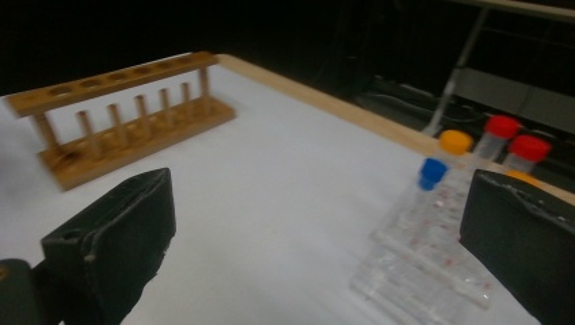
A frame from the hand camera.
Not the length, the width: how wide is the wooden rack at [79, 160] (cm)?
10.6
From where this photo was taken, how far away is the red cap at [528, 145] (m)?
0.216
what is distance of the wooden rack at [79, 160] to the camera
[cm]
32.8
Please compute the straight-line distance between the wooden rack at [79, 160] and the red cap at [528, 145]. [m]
0.427
